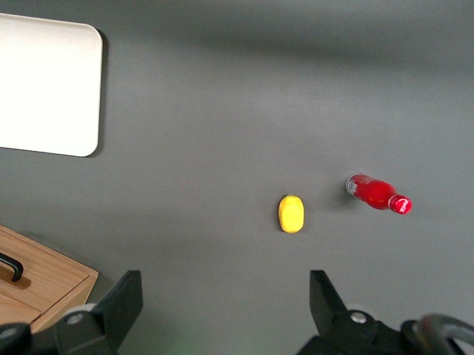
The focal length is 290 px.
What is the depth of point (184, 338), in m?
0.665
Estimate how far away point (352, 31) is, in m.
0.566
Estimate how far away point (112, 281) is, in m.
0.645
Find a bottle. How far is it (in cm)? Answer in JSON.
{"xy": [378, 194], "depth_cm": 48.4}
